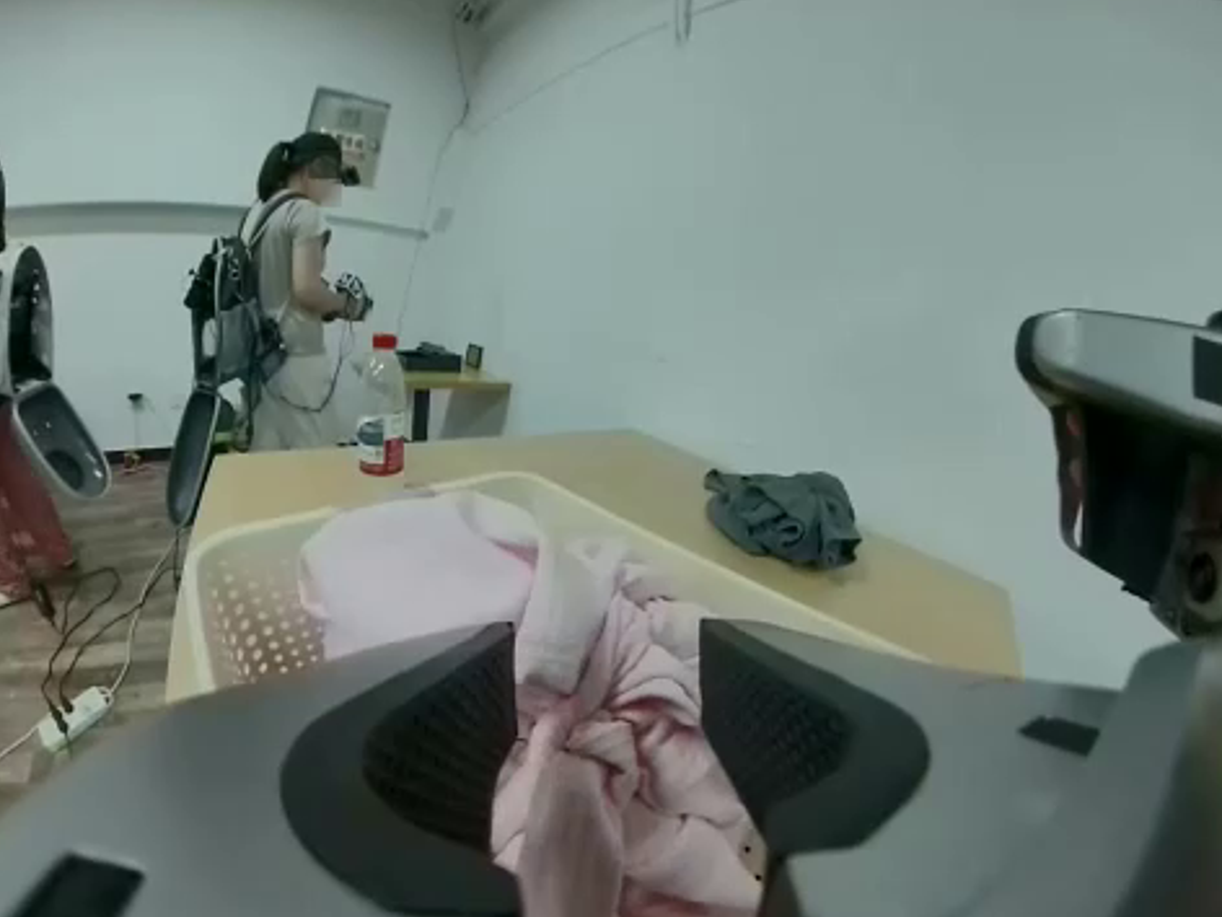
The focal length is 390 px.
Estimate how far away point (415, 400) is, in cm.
179.4
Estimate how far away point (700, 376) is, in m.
1.06
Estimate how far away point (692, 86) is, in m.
0.98
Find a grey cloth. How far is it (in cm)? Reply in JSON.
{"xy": [798, 519], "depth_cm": 50.9}
